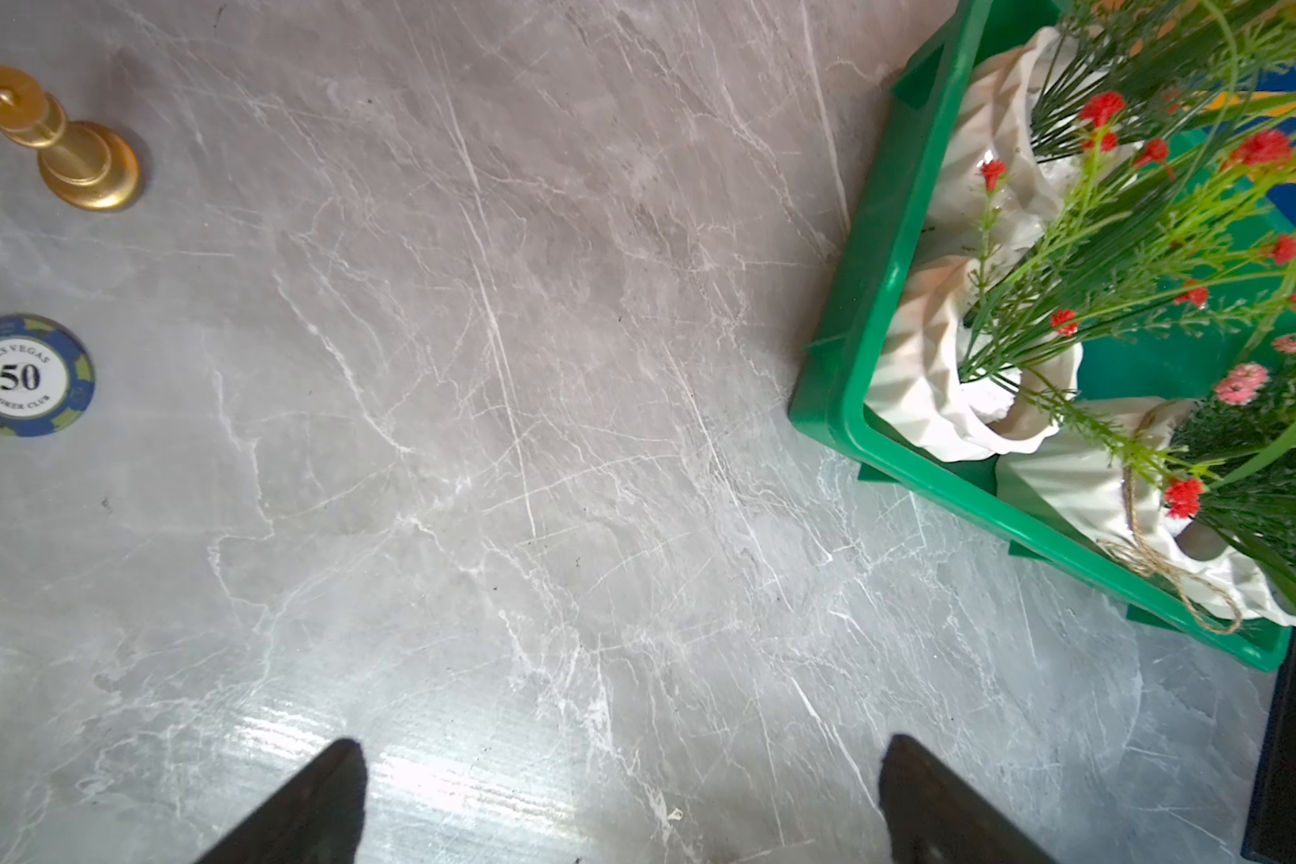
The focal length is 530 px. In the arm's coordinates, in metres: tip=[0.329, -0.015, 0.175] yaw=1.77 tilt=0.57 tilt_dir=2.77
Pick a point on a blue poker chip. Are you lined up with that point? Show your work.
Blue poker chip: pixel (19, 363)
Spot straight below the gripper: (515, 584)
Error right in the image ≈ -0.175 m
Error up in the image ≈ 0.087 m
Image right, in the arm's axes = (cos(yaw), sin(yaw)) = (cos(1.77), sin(1.77)) = (-0.198, 0.980)
Image up, in the arm's axes = (-sin(yaw), cos(yaw)) = (-0.980, -0.198)
Move = error right * image right + error up * image up = -0.175 * (-0.198, 0.980) + 0.087 * (-0.980, -0.198) = (-0.051, -0.189) m
New position = tip + move = (0.329, -0.015) + (-0.051, -0.189) = (0.278, -0.204) m
Distance to move = sqrt((-0.051)^2 + (-0.189)^2) = 0.196 m
Lined up (within 0.02 m)? 0.196 >= 0.02, so no
